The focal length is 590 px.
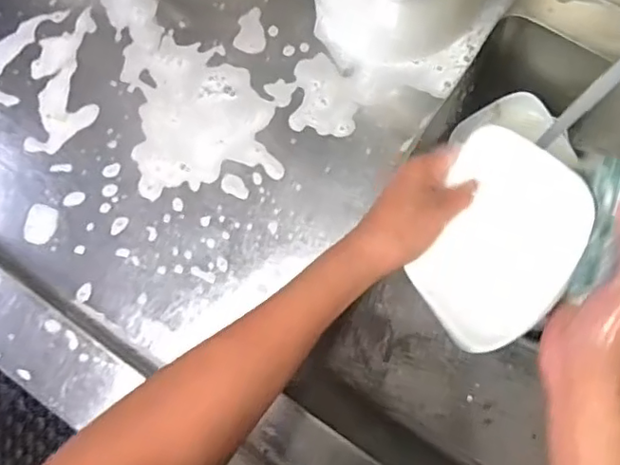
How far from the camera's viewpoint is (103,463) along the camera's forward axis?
0.383 m

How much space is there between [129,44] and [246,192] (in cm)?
22.9

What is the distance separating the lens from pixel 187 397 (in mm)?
406

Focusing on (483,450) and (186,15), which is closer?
(186,15)

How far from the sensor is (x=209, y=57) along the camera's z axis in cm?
67.5

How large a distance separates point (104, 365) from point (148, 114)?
0.862 feet

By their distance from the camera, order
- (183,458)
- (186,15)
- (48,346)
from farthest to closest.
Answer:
(186,15), (48,346), (183,458)

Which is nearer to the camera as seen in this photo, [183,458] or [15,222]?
[183,458]

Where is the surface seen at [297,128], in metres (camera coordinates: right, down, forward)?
(-0.010, -0.117, 0.645)

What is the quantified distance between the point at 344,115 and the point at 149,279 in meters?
0.263

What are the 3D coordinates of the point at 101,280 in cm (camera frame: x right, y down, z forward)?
(-20.8, 4.3, 66.2)

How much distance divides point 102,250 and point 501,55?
1.664 ft

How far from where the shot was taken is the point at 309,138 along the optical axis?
64.0 centimetres

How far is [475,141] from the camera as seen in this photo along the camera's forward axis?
0.482 m

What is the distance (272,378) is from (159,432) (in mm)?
78

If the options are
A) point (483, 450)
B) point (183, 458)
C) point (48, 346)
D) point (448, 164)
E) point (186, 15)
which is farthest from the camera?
point (483, 450)

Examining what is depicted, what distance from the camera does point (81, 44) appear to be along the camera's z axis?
2.330ft

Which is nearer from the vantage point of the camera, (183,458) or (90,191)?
(183,458)

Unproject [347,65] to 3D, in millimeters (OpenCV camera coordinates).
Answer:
(45, -190, 645)

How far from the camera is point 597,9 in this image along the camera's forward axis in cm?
59.8

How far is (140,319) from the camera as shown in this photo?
0.646m

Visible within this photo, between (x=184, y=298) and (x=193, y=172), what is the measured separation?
5.20 inches

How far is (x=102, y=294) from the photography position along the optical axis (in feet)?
2.164
